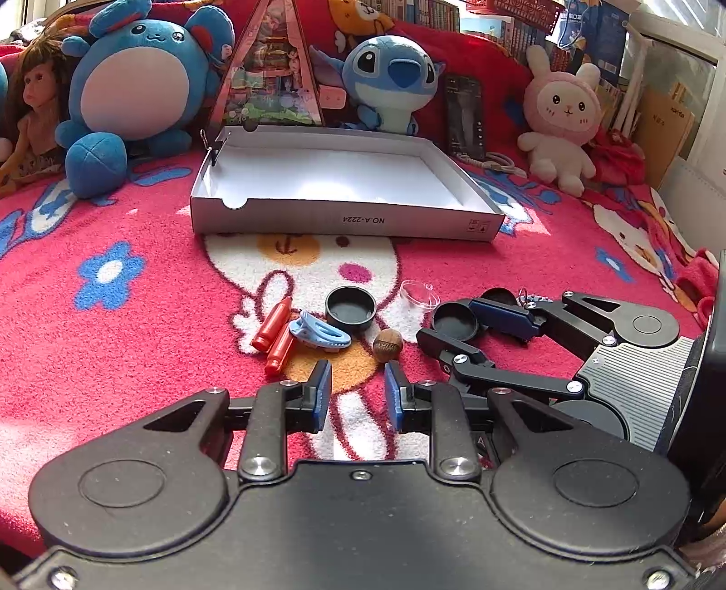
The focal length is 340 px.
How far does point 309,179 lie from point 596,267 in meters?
0.379

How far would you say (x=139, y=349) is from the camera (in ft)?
0.571

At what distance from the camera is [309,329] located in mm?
193

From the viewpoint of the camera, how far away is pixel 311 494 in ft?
0.172

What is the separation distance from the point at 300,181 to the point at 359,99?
195 millimetres

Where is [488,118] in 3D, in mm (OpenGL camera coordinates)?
(249, 325, -569)

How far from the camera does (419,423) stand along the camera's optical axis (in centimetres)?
9.7

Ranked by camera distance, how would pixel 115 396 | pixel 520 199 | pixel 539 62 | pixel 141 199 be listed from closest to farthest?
1. pixel 115 396
2. pixel 141 199
3. pixel 520 199
4. pixel 539 62

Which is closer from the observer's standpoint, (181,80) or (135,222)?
(135,222)

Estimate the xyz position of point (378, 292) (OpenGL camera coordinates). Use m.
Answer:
(0.013, -0.005, -0.252)

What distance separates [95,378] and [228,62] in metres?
0.397

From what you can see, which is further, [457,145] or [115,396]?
[457,145]

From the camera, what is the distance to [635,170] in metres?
0.540

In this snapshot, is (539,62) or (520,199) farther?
(539,62)

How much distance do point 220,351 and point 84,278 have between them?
14.0cm

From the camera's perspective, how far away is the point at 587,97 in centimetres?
46.6

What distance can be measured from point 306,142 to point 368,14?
0.265 metres

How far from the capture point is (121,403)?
0.145 m

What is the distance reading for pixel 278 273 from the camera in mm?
246

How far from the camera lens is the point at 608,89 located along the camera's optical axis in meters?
0.528

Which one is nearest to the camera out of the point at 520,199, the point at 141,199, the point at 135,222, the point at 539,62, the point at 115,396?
the point at 115,396

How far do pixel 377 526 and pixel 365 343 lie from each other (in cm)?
16.9

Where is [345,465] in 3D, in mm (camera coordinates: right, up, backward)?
(-3, -36, -61)
